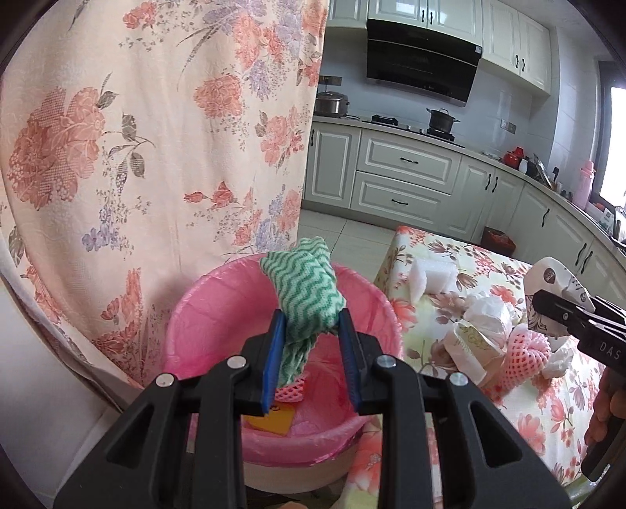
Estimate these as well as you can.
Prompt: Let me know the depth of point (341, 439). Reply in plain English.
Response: About 0.14 metres.

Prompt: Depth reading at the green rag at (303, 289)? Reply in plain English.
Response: The depth is 0.13 metres.

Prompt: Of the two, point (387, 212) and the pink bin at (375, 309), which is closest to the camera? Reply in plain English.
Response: The pink bin at (375, 309), I think.

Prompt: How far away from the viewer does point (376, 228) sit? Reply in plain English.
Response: Roughly 1.84 metres.

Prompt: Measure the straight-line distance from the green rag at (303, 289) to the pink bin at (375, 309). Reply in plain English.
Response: My estimate is 0.17 metres.

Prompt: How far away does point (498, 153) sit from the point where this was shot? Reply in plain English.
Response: The depth is 1.56 metres.

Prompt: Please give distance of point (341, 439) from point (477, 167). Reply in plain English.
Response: 1.83 metres or so.

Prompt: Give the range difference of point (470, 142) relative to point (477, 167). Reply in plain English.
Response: The gap is 0.30 metres.

